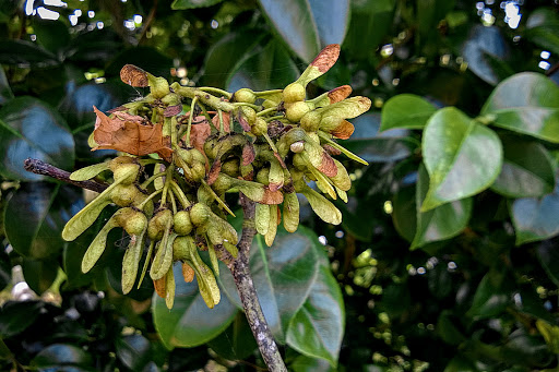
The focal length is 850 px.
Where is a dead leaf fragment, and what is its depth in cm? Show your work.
Position in the image: (130, 134)
Endpoints: (95, 124), (171, 150)
Span in pixels = √((171 - 95)² + (150 - 124)²) = 80 px
Actual span ≈ 3.5 cm
Distance = focal length · actual span / span in pixels = 850 · 3.5 / 80 = 37.2 cm
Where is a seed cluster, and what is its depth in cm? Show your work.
Position in the image: (213, 167)
Endpoints: (62, 235), (368, 104)
Span in pixels = √((368 - 62)² + (235 - 104)²) = 333 px
Actual span ≈ 14.9 cm
Distance = focal length · actual span / span in pixels = 850 · 14.9 / 333 = 38.0 cm
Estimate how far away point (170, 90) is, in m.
0.401
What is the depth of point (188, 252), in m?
0.372
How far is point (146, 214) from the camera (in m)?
0.378
